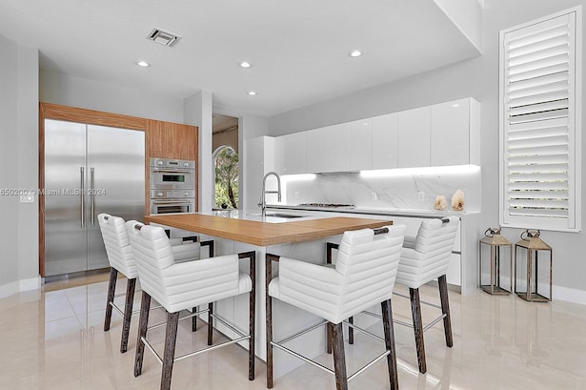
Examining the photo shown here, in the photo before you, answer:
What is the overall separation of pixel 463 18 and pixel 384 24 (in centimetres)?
91

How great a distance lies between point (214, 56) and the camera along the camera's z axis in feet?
11.7

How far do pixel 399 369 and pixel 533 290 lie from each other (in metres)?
2.25

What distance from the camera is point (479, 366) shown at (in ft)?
6.41

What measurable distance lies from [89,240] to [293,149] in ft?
10.8

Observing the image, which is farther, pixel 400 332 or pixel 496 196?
pixel 496 196

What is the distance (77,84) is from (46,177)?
57.5 inches

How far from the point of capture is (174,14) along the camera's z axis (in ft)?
8.84

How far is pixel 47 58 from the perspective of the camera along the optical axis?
11.9 feet

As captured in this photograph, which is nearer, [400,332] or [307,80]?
[400,332]

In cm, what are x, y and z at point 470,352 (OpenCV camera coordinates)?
(116, 103, 212)

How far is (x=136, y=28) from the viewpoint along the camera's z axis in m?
2.89

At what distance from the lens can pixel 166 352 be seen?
157 centimetres

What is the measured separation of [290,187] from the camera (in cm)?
597

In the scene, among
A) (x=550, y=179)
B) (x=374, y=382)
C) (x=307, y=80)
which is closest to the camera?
(x=374, y=382)

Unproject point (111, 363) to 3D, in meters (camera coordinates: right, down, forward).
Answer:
(-1.11, 1.03, 1.95)

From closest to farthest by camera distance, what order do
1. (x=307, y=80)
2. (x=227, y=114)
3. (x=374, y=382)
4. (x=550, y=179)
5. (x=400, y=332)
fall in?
(x=374, y=382) < (x=400, y=332) < (x=550, y=179) < (x=307, y=80) < (x=227, y=114)

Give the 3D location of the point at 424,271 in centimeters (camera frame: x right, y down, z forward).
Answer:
(78, 45, 193)

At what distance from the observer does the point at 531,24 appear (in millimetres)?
3268

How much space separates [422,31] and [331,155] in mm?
2200

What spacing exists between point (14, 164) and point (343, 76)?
12.6ft

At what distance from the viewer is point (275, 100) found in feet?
17.6
